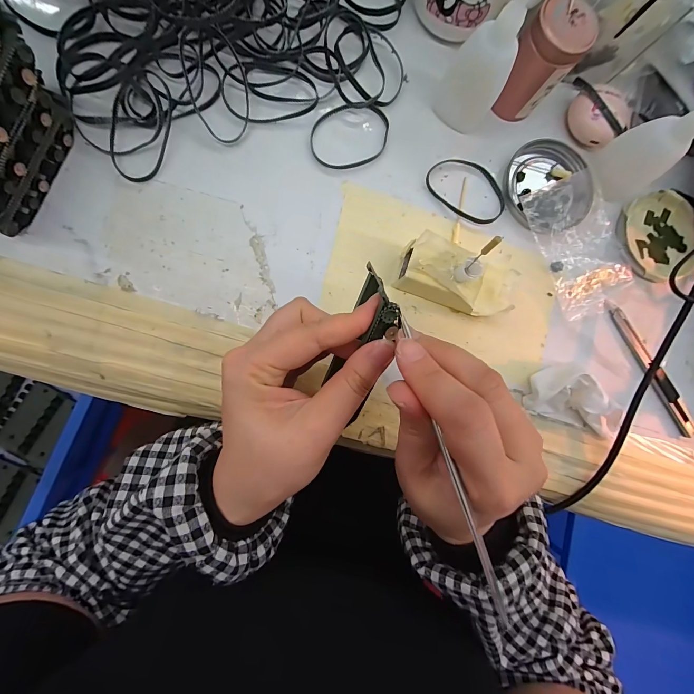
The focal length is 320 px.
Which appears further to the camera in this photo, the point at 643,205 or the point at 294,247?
the point at 643,205

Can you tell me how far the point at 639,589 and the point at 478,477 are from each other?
30.04 inches

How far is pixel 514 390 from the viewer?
0.267 m

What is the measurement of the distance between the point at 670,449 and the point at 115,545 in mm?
433

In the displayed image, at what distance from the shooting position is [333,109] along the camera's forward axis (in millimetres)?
254

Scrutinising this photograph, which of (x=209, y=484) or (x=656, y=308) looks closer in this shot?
(x=209, y=484)

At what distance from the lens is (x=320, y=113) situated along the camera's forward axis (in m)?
0.253

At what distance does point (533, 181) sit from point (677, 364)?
0.214 metres

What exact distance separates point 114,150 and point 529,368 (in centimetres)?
35.9

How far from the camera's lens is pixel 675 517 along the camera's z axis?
0.276 metres

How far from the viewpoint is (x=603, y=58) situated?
26.9 cm

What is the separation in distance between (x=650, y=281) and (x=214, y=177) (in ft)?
1.262

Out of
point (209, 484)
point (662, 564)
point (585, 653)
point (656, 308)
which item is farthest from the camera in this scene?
point (662, 564)

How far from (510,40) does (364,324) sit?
0.218 m

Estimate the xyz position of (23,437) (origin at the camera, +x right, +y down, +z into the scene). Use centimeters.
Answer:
(-41.3, 11.5, 40.9)

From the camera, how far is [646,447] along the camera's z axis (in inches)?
10.90

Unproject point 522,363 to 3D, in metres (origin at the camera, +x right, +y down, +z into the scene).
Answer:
(0.148, 0.014, 0.270)

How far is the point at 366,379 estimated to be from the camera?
16.2cm

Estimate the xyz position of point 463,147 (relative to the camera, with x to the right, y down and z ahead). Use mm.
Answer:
(100, -171, 275)

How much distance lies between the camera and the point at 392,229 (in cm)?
25.8

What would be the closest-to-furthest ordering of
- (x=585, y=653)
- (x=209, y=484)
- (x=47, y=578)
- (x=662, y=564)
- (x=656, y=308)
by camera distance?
(x=209, y=484) → (x=47, y=578) → (x=585, y=653) → (x=656, y=308) → (x=662, y=564)

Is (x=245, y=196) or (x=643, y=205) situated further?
(x=643, y=205)

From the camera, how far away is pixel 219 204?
9.63 inches
